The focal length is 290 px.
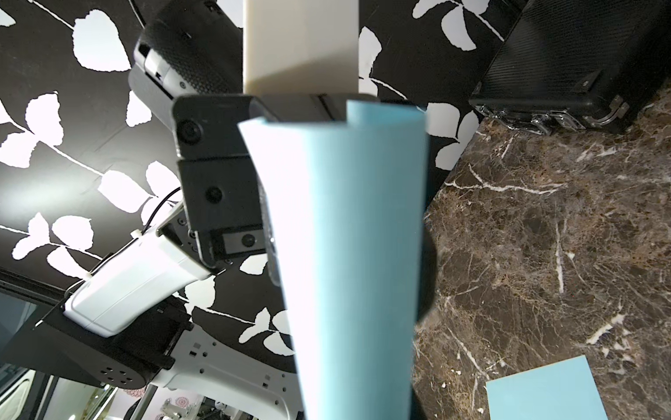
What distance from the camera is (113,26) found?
0.577m

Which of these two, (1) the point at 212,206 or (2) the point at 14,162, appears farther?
(2) the point at 14,162

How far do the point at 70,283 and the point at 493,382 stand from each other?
34.41 inches

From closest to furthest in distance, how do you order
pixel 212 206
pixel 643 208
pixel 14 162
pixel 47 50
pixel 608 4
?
pixel 212 206 < pixel 643 208 < pixel 608 4 < pixel 47 50 < pixel 14 162

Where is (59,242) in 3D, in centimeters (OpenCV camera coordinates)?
(-59.2, 6.6, 69.2)

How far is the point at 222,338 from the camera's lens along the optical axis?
791mm

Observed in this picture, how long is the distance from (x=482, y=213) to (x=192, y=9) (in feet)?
1.499

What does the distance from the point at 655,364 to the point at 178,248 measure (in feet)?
1.258

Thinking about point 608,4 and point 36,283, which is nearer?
point 608,4

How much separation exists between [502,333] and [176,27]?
1.349 ft

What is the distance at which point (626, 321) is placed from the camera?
23.7cm

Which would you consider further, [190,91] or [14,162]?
[14,162]

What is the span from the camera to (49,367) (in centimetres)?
31.4

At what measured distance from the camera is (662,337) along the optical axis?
212mm

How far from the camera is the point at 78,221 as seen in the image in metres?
0.680

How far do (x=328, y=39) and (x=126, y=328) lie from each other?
1.070 feet

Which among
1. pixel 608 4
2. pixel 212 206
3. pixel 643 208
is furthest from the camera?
pixel 608 4

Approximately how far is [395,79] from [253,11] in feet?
1.872

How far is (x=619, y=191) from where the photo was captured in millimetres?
288

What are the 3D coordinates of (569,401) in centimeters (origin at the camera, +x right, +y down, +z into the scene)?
(21.6, 16.4, 25.1)

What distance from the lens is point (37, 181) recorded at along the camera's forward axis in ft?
2.141

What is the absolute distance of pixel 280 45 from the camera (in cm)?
11.3

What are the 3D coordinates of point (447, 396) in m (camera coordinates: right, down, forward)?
(0.151, 0.232, 0.379)
